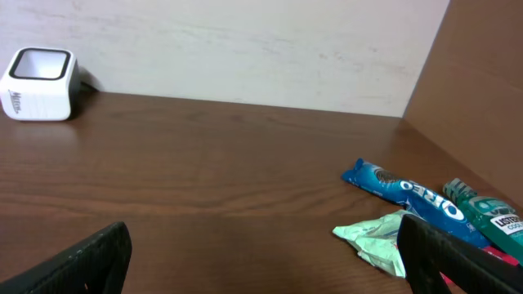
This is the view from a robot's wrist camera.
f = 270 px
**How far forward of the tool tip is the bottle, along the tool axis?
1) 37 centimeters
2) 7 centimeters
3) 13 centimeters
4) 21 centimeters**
4

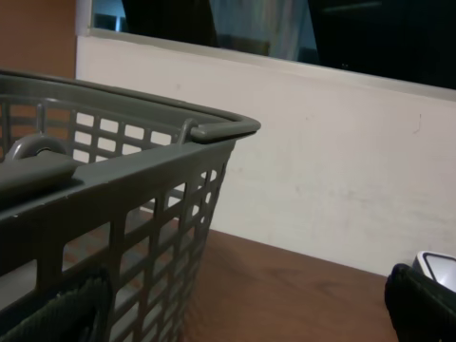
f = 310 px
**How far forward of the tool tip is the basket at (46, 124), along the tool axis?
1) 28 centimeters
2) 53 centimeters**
1

